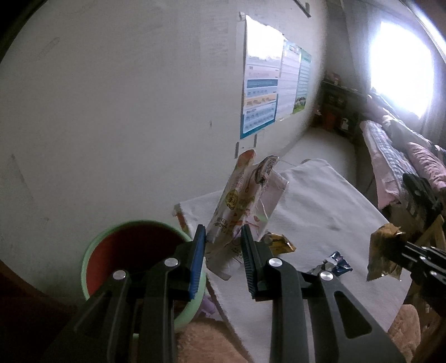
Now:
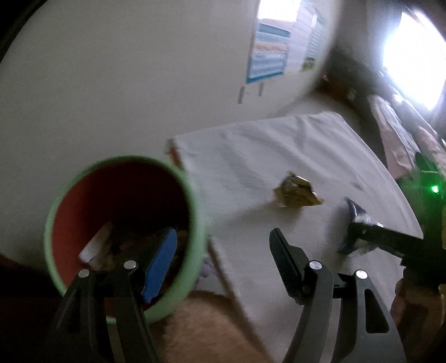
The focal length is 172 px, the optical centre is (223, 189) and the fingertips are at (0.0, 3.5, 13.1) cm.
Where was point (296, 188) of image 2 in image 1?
[272, 242]
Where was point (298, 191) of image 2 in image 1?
[274, 243]
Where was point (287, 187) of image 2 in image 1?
[266, 240]
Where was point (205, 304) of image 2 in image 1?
[206, 325]
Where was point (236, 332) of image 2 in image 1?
[229, 344]
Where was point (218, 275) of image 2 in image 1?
[215, 306]
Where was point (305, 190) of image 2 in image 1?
[279, 242]
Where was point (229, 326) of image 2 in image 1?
[224, 339]
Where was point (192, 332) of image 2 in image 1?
[196, 343]
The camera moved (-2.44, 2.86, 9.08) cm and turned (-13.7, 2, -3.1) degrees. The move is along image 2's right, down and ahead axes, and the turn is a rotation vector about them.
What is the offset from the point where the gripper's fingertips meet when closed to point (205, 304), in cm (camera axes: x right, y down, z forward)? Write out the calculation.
Same point in image 1: (206, 325)
Lens distortion: too large to triangulate
Depth by eye ~ 15.6 cm
Right of the camera ~ -2.0 cm
Down from the camera ~ 12.6 cm
From the fingertips = (right, down, depth) - fingertips = (-2.0, 12.6, 15.6) - (0.0, 3.5, 13.1) = (-2.0, 9.1, 2.5) cm
Between the fingers? no
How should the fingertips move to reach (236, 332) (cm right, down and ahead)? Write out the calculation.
Same point in image 1: (229, 344)
Lens distortion: too large to triangulate
Depth by eye ~ 13.2 cm
Right of the camera ~ 1.4 cm
Down from the camera ~ 14.9 cm
From the fingertips = (right, down, depth) - fingertips = (1.4, 14.9, 13.2) - (0.0, 3.5, 13.1) = (1.4, 11.4, 0.1) cm
Between the fingers? no
